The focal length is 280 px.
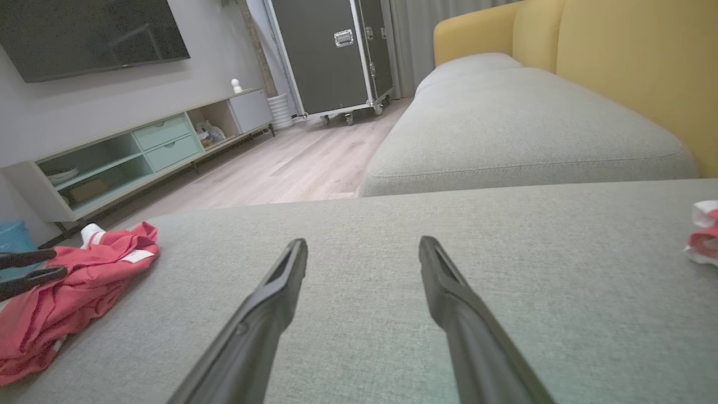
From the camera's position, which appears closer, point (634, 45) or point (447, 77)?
point (634, 45)

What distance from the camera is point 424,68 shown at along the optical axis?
308.5 cm

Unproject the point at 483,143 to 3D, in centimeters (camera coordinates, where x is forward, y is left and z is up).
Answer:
(50.7, -22.8, 14.9)

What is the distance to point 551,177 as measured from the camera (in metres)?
0.444

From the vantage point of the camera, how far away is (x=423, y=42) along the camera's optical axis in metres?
2.961

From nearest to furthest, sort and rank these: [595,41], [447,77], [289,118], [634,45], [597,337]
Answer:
[597,337], [634,45], [595,41], [447,77], [289,118]

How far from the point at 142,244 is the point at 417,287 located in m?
0.340

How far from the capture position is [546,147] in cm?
45.4

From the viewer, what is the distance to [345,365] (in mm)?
163

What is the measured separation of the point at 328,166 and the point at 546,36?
1243 mm

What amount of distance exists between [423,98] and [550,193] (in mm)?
859

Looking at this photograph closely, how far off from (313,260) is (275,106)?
3.178 metres

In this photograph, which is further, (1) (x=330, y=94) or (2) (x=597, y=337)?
(1) (x=330, y=94)

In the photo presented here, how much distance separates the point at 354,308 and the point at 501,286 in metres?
0.101

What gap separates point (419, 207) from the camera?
1.042 feet

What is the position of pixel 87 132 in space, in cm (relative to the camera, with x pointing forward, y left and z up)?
(174.4, 178.6, 60.3)

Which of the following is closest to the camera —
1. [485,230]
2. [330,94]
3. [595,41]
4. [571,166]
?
[485,230]

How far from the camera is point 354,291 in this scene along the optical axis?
0.691 feet

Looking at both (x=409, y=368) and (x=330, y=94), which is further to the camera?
(x=330, y=94)

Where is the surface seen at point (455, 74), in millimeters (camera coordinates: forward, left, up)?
(1482, -519, 812)

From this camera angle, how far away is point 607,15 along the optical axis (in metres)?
0.706

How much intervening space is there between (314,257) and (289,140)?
2587mm

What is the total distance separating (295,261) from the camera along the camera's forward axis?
0.095 m
